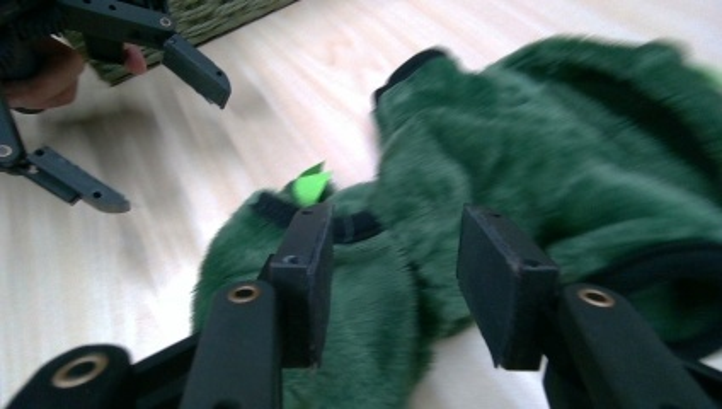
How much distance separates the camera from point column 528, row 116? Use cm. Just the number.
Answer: 14.7
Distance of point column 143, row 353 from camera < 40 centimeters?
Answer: Yes
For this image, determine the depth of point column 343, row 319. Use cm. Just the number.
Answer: 13.2
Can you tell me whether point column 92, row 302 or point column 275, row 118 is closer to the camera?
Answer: point column 92, row 302
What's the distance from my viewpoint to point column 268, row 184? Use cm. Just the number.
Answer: 21.2
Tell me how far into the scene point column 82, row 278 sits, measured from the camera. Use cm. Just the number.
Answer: 19.8
